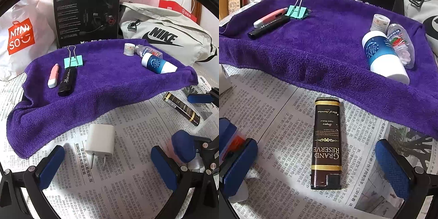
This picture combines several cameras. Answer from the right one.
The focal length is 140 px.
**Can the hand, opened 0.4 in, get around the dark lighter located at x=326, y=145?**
No

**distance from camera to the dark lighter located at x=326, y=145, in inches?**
4.0

